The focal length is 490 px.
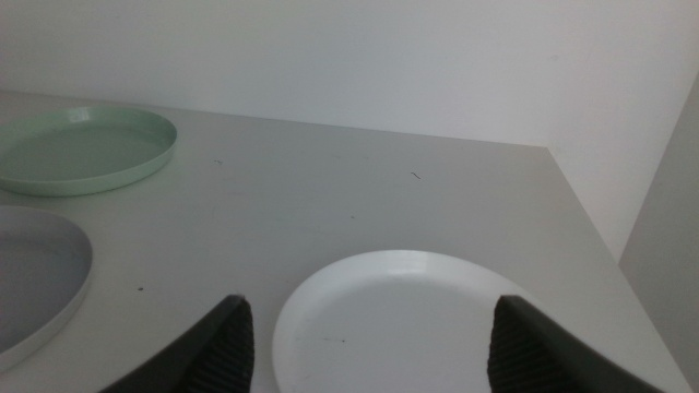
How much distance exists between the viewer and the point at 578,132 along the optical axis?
644 mm

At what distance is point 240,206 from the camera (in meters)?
0.468

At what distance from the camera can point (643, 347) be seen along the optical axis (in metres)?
0.348

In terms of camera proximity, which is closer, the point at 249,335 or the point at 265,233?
the point at 249,335

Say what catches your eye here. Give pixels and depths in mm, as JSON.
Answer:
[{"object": "green bowl", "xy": [81, 147], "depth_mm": 539}, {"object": "white bowl", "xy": [404, 317], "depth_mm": 354}, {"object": "grey bowl", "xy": [32, 272], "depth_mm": 366}]

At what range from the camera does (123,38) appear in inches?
24.81

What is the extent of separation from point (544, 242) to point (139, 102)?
54.0 cm

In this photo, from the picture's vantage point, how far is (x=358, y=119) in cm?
65.7

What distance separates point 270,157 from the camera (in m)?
0.562

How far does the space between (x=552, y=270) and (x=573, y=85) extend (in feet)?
0.961

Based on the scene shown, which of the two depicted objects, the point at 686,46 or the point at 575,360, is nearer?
the point at 575,360

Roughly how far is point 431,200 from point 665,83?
0.343 meters

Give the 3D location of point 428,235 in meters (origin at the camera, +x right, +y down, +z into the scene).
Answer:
(0.072, 0.037, 0.453)

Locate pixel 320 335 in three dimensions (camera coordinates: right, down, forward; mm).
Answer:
(-20, 94, 332)

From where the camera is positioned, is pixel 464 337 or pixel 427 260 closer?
pixel 464 337

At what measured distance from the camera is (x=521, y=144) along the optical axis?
658mm

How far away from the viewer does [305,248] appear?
0.422 metres

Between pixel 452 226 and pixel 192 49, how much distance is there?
1.310 ft
